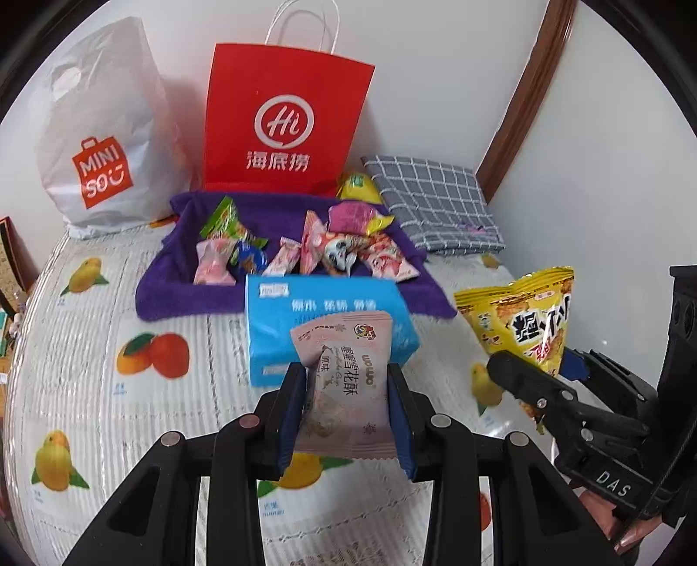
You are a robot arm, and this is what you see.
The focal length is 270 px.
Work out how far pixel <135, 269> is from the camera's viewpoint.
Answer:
26 cm.
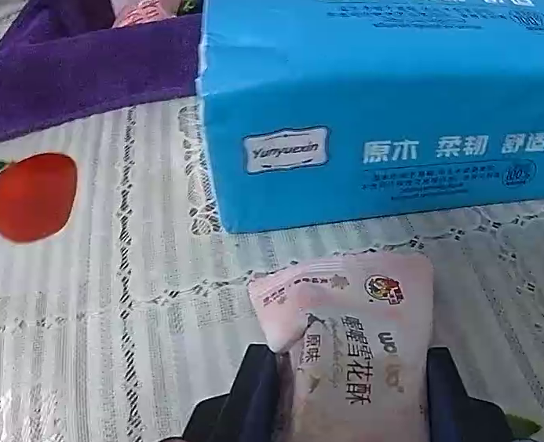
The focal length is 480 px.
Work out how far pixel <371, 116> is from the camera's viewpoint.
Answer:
13 cm.
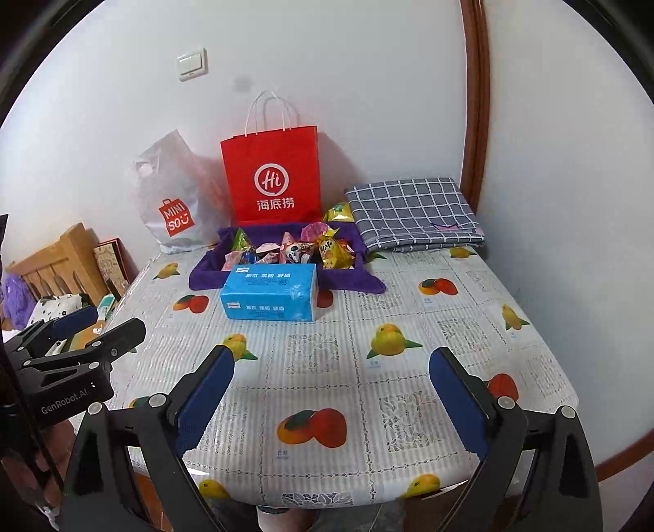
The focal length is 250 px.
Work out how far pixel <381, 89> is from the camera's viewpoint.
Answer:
53 cm.
